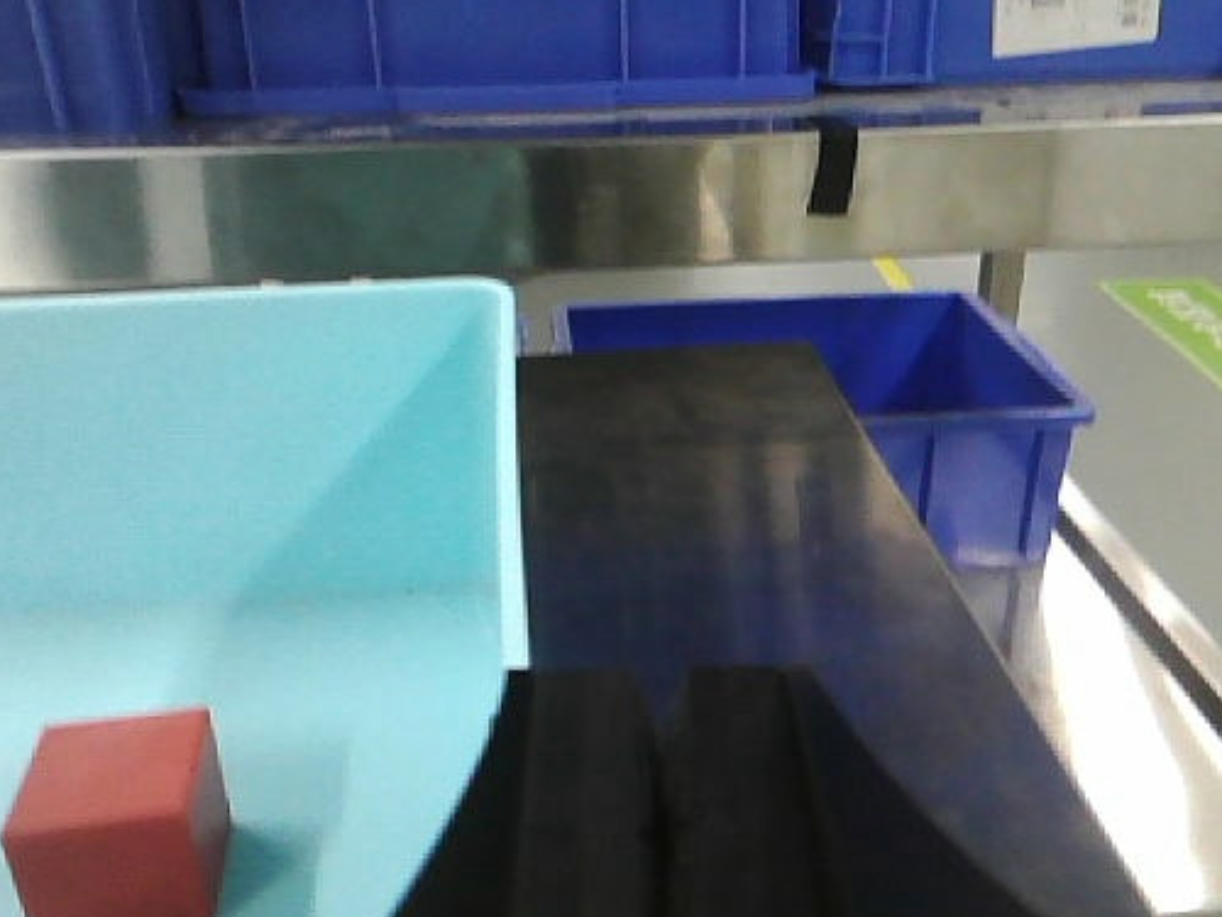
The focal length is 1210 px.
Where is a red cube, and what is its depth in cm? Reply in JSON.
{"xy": [120, 825], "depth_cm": 24.8}
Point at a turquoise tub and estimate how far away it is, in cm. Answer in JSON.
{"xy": [169, 438], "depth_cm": 35.4}
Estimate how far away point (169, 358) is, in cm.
34.5
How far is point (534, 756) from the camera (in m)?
0.097
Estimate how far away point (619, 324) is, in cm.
129.9
